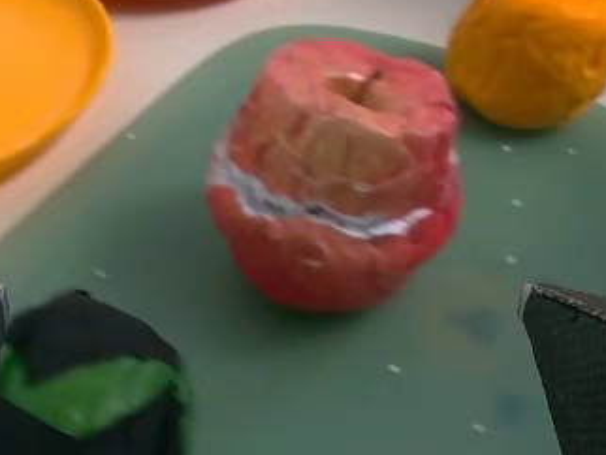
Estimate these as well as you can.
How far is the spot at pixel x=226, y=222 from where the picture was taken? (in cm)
Approximately 21.4 cm
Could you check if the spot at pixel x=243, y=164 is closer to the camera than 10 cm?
No
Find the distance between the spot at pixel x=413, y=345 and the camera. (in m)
Approximately 0.235 m
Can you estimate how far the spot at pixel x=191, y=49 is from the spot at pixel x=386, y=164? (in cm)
Approximately 18.2 cm
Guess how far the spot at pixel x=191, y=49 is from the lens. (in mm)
Approximately 351 mm
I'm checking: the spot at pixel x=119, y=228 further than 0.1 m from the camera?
Yes
